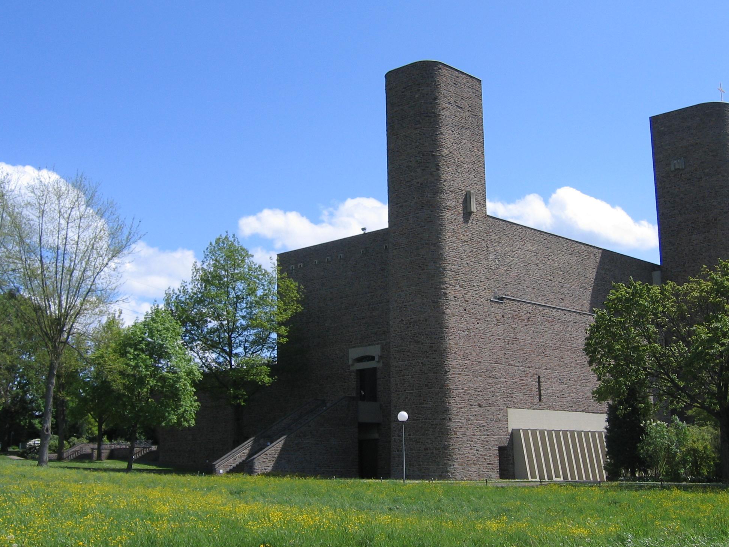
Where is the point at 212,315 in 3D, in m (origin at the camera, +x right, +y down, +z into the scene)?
(-7.51, 2.09, 39.76)

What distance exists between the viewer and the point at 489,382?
3442cm

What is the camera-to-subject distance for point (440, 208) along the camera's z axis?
34061mm

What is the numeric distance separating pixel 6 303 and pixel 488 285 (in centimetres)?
2471

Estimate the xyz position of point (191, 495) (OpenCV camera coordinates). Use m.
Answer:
(-4.03, 5.17, 18.78)

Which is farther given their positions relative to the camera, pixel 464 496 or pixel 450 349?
pixel 450 349

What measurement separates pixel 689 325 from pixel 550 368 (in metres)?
10.5

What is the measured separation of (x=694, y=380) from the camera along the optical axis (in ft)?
88.9

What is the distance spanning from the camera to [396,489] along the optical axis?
906 inches

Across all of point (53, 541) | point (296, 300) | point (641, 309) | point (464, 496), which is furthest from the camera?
point (296, 300)

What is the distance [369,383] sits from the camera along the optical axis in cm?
3886

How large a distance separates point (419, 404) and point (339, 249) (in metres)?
11.5

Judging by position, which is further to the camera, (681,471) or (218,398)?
(218,398)

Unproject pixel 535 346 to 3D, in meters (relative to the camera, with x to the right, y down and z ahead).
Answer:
(8.46, 3.61, 39.22)

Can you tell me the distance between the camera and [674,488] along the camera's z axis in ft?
78.0

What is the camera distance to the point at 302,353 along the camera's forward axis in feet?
137

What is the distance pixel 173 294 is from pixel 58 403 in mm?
14995

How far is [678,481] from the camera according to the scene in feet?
104

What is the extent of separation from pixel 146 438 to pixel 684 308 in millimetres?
43598

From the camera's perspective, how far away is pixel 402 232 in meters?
34.6

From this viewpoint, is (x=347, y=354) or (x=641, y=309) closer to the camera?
(x=641, y=309)

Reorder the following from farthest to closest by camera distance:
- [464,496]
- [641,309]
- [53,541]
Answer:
1. [641,309]
2. [464,496]
3. [53,541]

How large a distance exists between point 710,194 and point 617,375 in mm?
23433
